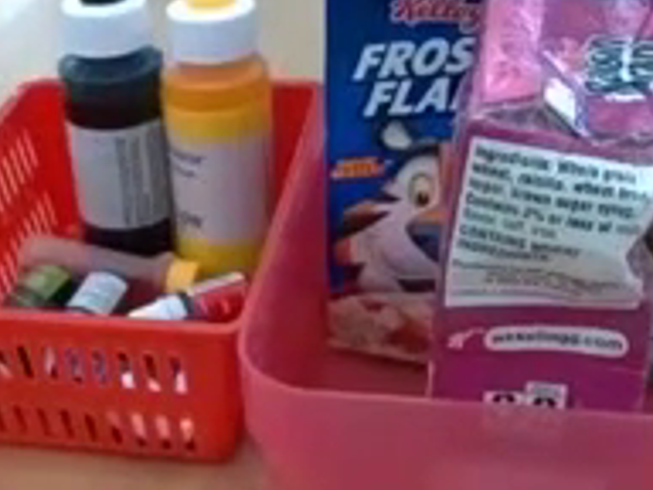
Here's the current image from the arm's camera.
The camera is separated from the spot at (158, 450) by 30.1 cm.
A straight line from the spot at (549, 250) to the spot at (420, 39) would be 9.3 cm long.
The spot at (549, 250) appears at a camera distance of 21.7 cm.
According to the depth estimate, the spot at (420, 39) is 29.2 cm from the camera.
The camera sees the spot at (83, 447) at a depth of 30.7 cm.
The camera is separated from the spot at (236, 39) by 33.8 cm.
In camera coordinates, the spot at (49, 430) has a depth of 30.3 cm.
